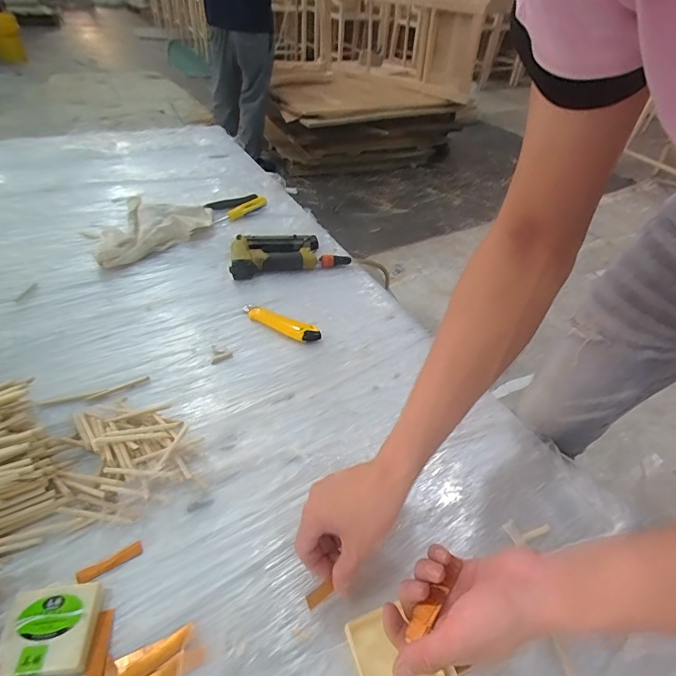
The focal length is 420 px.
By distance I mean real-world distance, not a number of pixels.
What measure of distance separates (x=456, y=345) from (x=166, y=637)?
387 millimetres

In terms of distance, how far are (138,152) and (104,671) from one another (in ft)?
4.438

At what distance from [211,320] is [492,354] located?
50.7 cm

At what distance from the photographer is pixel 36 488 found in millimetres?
458

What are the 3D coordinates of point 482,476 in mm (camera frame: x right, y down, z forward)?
(190, 183, 547)

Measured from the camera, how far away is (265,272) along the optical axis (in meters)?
0.839

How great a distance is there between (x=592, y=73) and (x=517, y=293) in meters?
0.172

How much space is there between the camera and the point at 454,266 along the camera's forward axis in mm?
1909

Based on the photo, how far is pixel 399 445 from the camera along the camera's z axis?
37.6 centimetres

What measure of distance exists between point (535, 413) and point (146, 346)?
24.04 inches

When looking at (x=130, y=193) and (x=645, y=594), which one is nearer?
(x=645, y=594)

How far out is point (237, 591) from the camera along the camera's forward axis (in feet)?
1.397

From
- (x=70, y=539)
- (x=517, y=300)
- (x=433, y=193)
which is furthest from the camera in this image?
(x=433, y=193)

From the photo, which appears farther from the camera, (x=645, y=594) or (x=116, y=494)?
(x=116, y=494)

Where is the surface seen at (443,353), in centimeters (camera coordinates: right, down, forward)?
(9.7, 1.4, 38.3)

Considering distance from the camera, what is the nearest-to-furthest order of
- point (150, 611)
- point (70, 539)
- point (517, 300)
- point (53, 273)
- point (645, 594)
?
point (645, 594), point (517, 300), point (150, 611), point (70, 539), point (53, 273)

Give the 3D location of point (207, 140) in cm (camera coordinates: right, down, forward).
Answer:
(-43.6, -66.2, 139.1)

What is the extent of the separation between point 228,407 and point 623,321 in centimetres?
52.9

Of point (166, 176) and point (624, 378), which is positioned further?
point (166, 176)

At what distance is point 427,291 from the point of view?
5.903 ft

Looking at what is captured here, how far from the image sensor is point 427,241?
6.811 ft

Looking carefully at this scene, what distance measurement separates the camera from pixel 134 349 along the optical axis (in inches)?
26.03

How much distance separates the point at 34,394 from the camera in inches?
22.87
